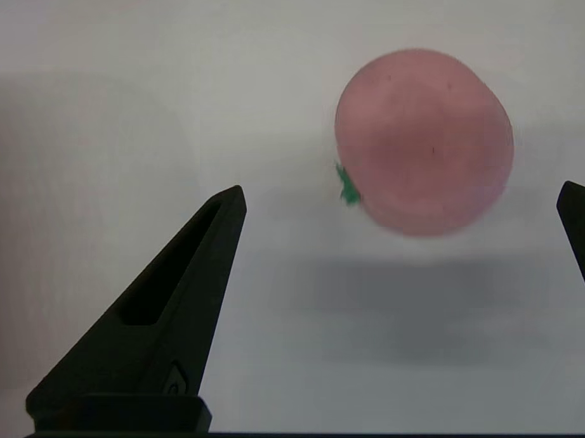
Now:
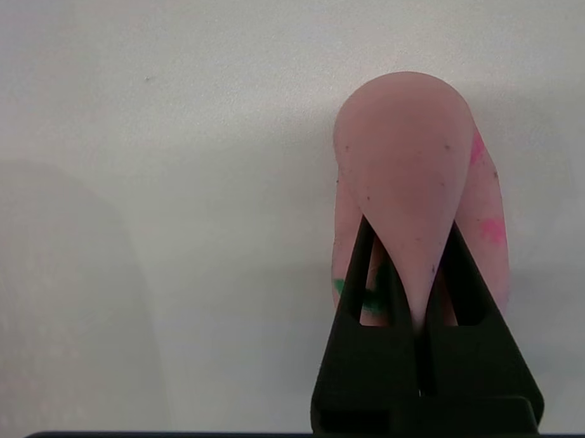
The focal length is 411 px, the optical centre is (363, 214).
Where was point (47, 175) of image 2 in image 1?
[117, 106]
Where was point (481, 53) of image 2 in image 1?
[476, 28]
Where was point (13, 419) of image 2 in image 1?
[69, 311]
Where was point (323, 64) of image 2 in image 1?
[348, 29]
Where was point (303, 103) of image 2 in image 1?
[329, 59]
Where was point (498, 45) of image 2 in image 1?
[490, 22]
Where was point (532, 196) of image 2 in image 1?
[512, 149]
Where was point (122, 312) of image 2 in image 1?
[166, 225]
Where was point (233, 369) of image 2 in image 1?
[254, 281]
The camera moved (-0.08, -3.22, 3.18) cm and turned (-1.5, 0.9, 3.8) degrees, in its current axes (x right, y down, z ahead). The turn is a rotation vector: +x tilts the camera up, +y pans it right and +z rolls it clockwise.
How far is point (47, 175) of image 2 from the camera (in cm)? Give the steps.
Match in image 1: (117, 106)
Lens distortion: small
With the camera's turn undone = (117, 106) rotated by (1.5, -0.9, -3.8) degrees = (99, 110)
Shift in y = 110 − 175 = -65 px
Pixels from centre = 110 − 214 = -104 px
Depth = (focal length × move down − pixels from centre × move ahead) / shift = (411 × (-3.22) − (-104) × 3.18) / (-65) = (-1323.42 − (-330.72)) / (-65) = -992.7 / (-65) = 15.3 cm
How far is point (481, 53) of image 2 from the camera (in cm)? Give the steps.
Match in image 1: (476, 28)
Lens distortion: small
With the camera's turn undone = (476, 28) rotated by (1.5, -0.9, -3.8) degrees = (457, 9)
Shift in y = 9 − 53 = -44 px
Pixels from centre = 9 − 214 = -205 px
Depth = (focal length × move down − pixels from centre × move ahead) / shift = (411 × (-3.22) − (-205) × 3.18) / (-44) = (-1323.42 − (-651.9)) / (-44) = -671.52 / (-44) = 15.3 cm
